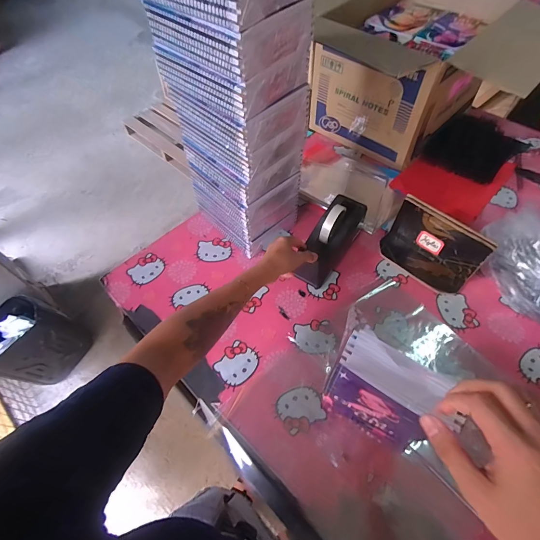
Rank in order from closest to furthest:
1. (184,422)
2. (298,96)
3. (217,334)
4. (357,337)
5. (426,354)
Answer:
(357,337) → (217,334) → (298,96) → (426,354) → (184,422)

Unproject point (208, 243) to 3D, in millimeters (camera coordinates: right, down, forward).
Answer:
(-151, -65, 798)

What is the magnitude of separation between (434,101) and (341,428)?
0.78m

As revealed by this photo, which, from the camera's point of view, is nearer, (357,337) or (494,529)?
(494,529)

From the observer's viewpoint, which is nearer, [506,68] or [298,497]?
[298,497]

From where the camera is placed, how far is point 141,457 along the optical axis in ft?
4.26

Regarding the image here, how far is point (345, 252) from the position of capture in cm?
76.2

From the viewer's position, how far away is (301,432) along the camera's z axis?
0.56m

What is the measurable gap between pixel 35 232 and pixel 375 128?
7.233ft

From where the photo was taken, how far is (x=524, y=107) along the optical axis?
6.284ft

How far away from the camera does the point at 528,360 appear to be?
2.012 feet

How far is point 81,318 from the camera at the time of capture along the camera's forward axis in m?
1.69

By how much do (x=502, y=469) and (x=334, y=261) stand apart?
509 mm

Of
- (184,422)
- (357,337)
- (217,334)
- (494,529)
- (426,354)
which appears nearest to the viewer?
(494,529)

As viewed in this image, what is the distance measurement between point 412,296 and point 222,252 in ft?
1.45

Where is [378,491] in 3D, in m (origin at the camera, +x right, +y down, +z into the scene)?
(0.172, 0.348, 0.505)

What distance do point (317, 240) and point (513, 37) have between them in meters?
0.54

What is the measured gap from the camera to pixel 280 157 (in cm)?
60.6

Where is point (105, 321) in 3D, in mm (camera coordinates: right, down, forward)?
(-848, 264, 1664)

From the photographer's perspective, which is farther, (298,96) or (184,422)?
(184,422)

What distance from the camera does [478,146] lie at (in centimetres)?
89.0

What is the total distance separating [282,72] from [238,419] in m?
0.57

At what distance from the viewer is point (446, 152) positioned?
910 mm
